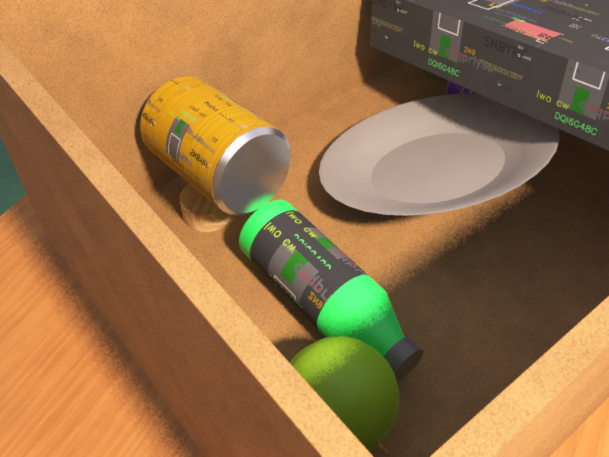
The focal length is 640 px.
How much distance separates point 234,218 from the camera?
1.874 feet

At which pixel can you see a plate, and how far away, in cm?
(436, 155), 58.6 cm

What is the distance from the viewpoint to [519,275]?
0.532 meters

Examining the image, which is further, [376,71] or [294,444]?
[376,71]

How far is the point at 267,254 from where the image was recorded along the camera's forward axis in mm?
489

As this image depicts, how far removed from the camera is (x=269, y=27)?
1.852 feet

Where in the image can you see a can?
(215, 144)

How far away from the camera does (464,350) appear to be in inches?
19.06

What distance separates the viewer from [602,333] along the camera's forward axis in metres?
0.242

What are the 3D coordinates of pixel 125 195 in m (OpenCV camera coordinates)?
(-0.080, -0.015, 0.287)

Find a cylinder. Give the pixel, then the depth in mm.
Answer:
(201, 211), 545 mm

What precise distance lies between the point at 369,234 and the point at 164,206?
7.38 inches

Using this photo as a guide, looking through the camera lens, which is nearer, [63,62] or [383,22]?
[63,62]

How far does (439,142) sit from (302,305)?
231 millimetres

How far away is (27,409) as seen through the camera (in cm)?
45.2

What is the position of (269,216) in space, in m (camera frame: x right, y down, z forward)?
(-0.028, -0.009, 0.499)

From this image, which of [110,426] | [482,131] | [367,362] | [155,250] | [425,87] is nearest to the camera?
[155,250]

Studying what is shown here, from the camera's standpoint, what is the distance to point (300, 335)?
49.1cm

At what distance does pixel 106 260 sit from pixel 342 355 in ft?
0.497

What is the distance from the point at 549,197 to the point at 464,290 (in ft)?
0.471

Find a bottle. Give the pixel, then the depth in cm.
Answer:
[326, 283], 45.9 cm
